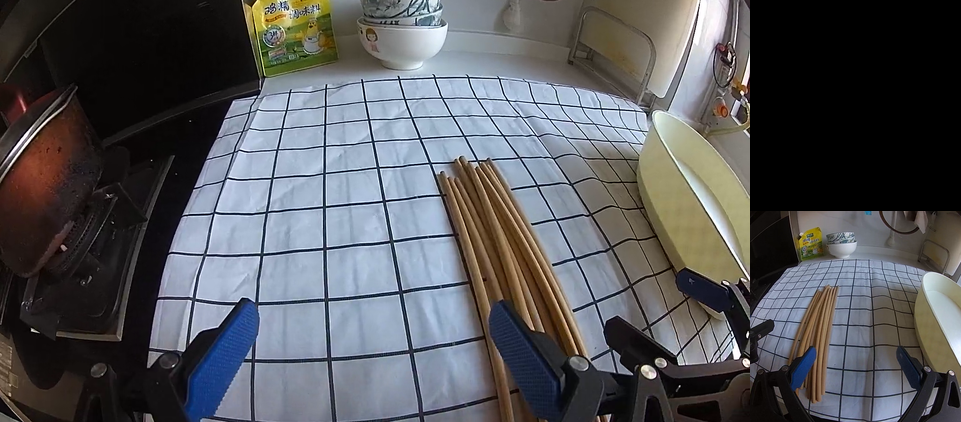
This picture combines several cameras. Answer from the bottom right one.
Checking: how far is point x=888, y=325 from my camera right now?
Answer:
Estimated at 17.4cm.
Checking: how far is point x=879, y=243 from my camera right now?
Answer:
Estimated at 41.5cm.
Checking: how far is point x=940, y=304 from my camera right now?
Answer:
Estimated at 19.0cm.
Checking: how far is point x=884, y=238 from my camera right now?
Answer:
Estimated at 38.8cm.
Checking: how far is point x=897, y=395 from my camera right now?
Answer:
Estimated at 10.1cm.
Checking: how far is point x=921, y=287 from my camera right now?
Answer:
Estimated at 13.0cm.
